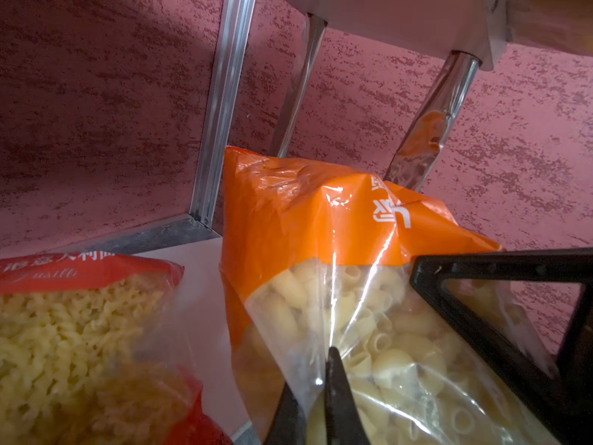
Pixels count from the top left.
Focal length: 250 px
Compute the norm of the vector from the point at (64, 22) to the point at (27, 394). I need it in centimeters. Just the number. 31.4
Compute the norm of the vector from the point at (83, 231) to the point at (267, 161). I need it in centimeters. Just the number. 37.8
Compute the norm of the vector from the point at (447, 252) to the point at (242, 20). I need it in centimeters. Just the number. 45.3
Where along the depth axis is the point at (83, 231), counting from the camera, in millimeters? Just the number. 382
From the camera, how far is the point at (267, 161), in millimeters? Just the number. 141
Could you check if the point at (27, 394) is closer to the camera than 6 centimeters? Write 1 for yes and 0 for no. 0
